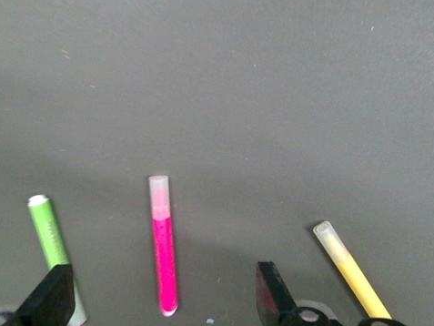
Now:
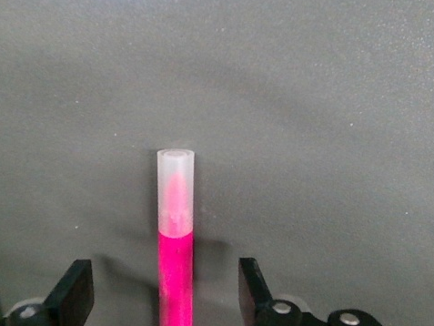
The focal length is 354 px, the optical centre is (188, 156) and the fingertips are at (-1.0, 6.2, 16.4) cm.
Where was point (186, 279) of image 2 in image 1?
[167, 242]
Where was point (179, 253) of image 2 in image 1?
[164, 227]
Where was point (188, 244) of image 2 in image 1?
[168, 222]
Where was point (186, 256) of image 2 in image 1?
[167, 229]
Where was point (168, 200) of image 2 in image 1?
[155, 201]
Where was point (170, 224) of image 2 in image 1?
[157, 213]
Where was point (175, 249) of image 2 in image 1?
[161, 225]
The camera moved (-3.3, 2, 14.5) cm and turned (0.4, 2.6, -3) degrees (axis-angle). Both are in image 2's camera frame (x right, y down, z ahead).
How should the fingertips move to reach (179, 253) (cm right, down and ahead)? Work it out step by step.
In image 1: (164, 227)
Lens distortion: small
With the camera's turn undone = (164, 227) rotated by (-0.4, -2.6, 3) degrees = (144, 228)
Parallax in x = 144 − 179 = -35 px
Pixels from centre = 144 − 188 = -44 px
Depth = (focal length × move right − pixels from centre × move ahead) / parallax = (354 × (-3.3) − (-44) × 14.5) / (-35) = (-1168.2 − (-638)) / (-35) = -530.2 / (-35) = 15.1 cm
Right of the camera = (x − centre x) × depth / focal length = (179 − 188) × 15.1 / 354 = -0.4 cm
Down from the camera = (y − centre y) × depth / focal length = (253 − 156) × 15.1 / 354 = 4.1 cm
Offset = (right, down, depth) − fingertips = (-0.4, 4.1, 15.1) − (-1.0, 6.2, 16.4) = (0.6, -2.1, -1.3) cm
Would the fingertips close on that exact spot? no
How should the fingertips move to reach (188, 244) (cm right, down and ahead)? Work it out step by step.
In image 1: (168, 222)
Lens distortion: small
With the camera's turn undone = (168, 222) rotated by (-0.4, -2.6, 3) degrees = (148, 223)
Parallax in x = 148 − 188 = -40 px
Pixels from centre = 148 − 188 = -40 px
Depth = (focal length × move right − pixels from centre × move ahead) / parallax = (354 × (-3.3) − (-40) × 14.5) / (-40) = (-1168.2 − (-580)) / (-40) = -588.2 / (-40) = 14.7 cm
Right of the camera = (x − centre x) × depth / focal length = (188 − 188) × 14.7 / 354 = 0.0 cm
Down from the camera = (y − centre y) × depth / focal length = (244 − 156) × 14.7 / 354 = 3.7 cm
Offset = (right, down, depth) − fingertips = (0.0, 3.7, 14.7) − (-1.0, 6.2, 16.4) = (1.0, -2.5, -1.7) cm
Would the fingertips close on that exact spot? no
